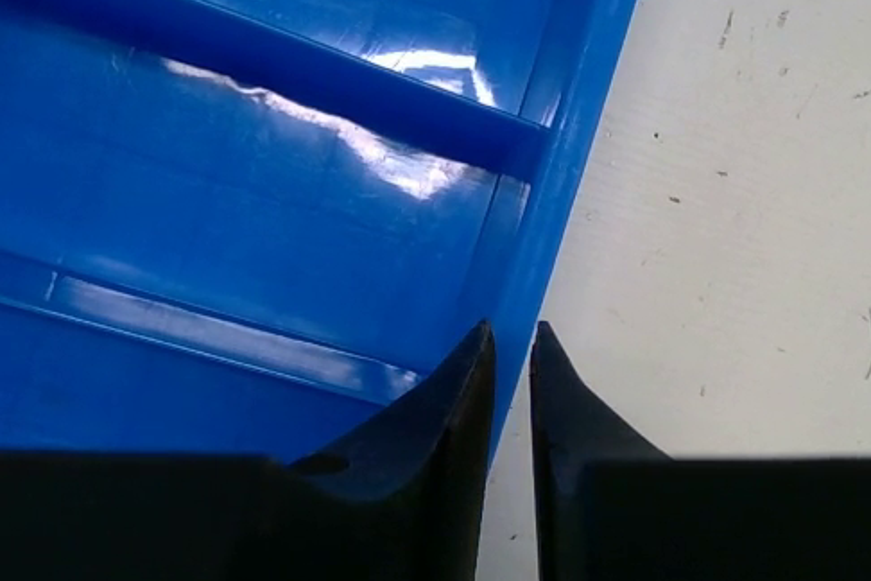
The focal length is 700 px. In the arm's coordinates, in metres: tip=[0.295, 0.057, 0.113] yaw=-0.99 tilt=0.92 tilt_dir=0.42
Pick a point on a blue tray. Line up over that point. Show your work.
Blue tray: at (237, 160)
Where the gripper would land: (500, 331)
Gap right in the image ≈ -0.074 m
Gap up in the image ≈ 0.049 m
Image right, in the arm's axes = (cos(yaw), sin(yaw)) = (cos(-0.99), sin(-0.99)) = (0.549, -0.836)
Image up, in the arm's axes = (-sin(yaw), cos(yaw)) = (0.836, 0.549)
Move = gap right × image right + gap up × image up = -0.074 × (0.549, -0.836) + 0.049 × (0.836, 0.549) = (0.000, 0.089) m
New position = tip + move = (0.295, 0.057) + (0.000, 0.089) = (0.295, 0.146) m
Length of the move = √(0.000² + 0.089²) = 0.089 m
Already lined up (within 0.02 m)? 0.089 ≥ 0.02, so no
